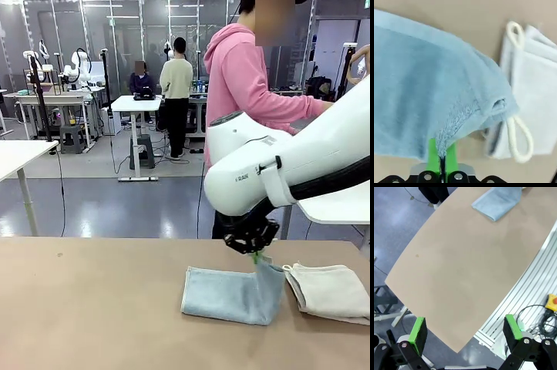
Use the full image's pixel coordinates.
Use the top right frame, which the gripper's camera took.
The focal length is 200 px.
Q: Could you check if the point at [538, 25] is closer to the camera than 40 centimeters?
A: yes
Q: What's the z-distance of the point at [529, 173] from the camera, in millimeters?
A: 420 millimeters
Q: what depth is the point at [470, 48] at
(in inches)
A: 9.7 inches
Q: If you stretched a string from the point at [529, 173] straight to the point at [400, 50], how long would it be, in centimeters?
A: 37.7 centimeters
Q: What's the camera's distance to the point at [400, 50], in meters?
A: 0.219 meters
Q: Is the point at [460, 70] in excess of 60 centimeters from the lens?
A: no
